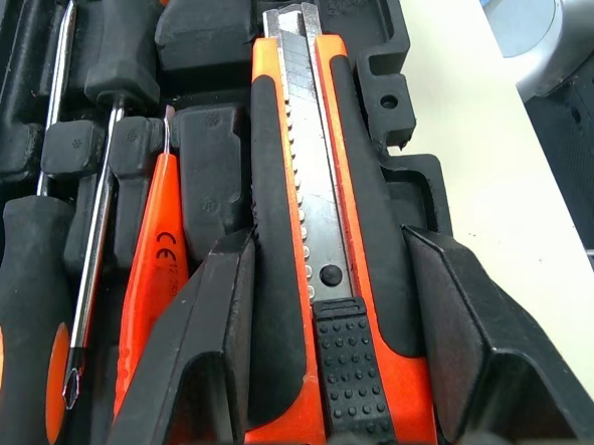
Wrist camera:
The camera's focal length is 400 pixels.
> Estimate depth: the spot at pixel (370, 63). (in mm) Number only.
118
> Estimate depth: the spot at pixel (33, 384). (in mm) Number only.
95
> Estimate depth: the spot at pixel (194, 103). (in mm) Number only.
134
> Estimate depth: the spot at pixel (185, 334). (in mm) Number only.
62
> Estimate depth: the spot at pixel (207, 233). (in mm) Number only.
107
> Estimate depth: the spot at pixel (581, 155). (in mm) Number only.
257
